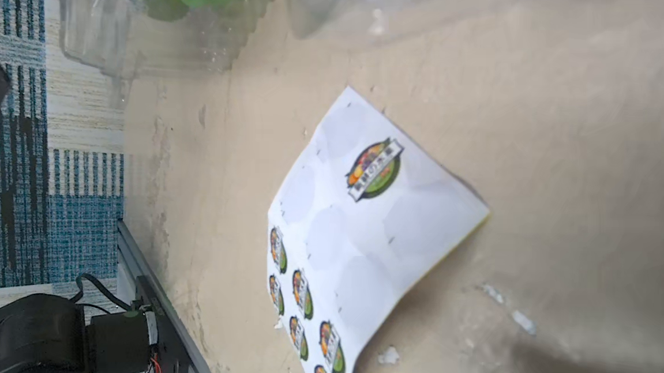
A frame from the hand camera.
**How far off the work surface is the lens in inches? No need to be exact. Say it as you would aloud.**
four inches

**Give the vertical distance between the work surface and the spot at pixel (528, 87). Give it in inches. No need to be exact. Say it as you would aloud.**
zero inches

